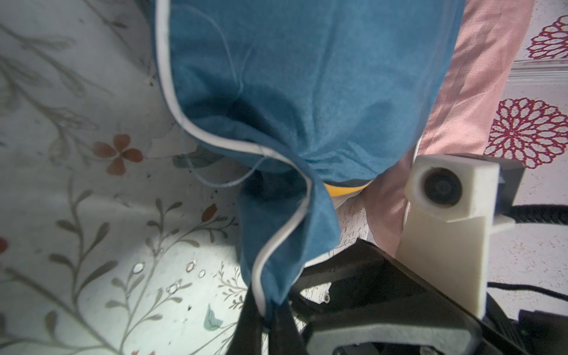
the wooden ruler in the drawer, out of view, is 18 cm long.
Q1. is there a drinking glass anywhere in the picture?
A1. no, there's no drinking glass in view.

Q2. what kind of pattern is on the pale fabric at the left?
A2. it has a printed pattern of leafy stems and small flowers.

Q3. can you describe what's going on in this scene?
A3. a dark gripper is pinching a piece of blue fabric with white edging, bunching it up over a pale surface with a leafy floral print. there's some pink fabric behind it and a white area with red flower-like designs off to the right. a white device with a round lens sits beside the gripper.

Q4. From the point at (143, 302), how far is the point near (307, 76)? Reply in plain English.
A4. Roughly 11.4 cm.

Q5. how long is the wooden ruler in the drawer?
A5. the wooden ruler is 18 cm long.

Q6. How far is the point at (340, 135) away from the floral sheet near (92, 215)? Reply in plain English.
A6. Around 9.3 cm, point to point.

